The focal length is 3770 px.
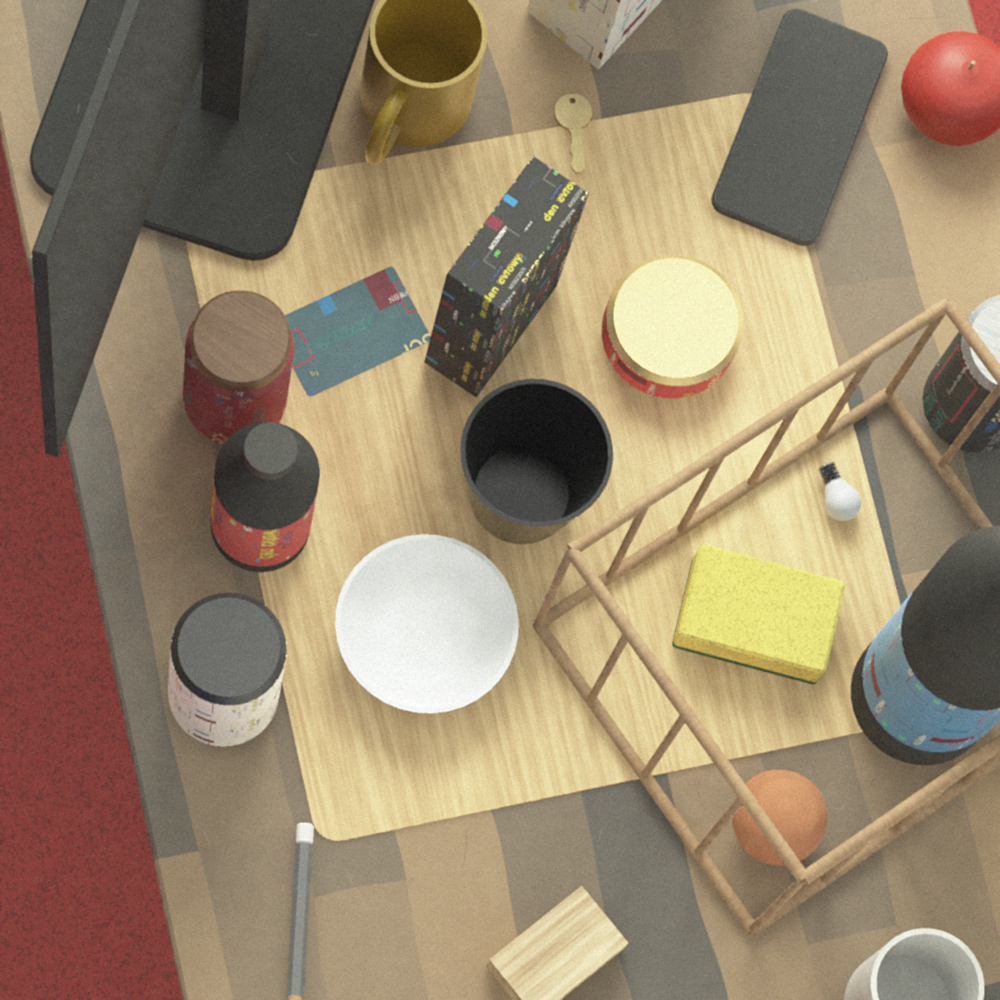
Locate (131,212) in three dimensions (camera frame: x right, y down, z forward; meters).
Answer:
(-0.212, -0.165, 2.169)

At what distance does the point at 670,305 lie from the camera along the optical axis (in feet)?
7.60

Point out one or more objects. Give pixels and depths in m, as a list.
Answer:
- block (558,951): 2.214 m
- bulb (839,494): 2.308 m

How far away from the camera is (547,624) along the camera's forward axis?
7.491 feet

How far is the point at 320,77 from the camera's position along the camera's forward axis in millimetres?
2360

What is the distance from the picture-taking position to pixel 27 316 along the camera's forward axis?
3.22 metres

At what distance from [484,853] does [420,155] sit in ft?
1.46

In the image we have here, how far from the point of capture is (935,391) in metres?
2.31

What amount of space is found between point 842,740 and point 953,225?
344 millimetres

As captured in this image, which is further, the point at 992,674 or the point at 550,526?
the point at 550,526

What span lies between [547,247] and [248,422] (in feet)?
0.71

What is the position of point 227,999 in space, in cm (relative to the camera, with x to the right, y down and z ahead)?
(-16.0, 29.3, 221.1)

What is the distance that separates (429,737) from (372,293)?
0.925 feet

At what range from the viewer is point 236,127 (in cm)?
234.6

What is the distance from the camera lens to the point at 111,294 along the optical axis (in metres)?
2.21

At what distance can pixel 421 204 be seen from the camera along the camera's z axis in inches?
92.71

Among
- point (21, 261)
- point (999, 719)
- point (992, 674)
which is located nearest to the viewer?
point (992, 674)
